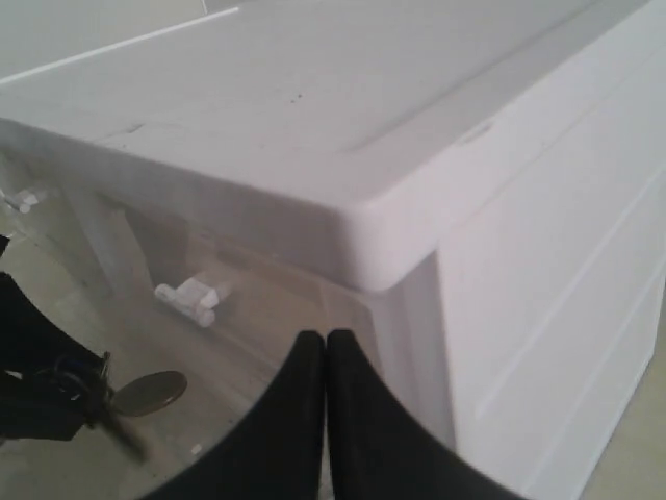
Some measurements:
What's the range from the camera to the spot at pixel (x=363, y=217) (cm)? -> It's roughly 9.6 cm from the lens.
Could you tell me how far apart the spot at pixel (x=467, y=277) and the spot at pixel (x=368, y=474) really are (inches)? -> They're about 2.8 in apart.
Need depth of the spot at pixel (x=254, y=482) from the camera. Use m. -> Maybe 0.061 m.
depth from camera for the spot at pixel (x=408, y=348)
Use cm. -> Roughly 13.2 cm.
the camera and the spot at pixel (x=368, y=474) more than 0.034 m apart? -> yes
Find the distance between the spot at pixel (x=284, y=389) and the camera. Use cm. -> It's 8.8 cm away.
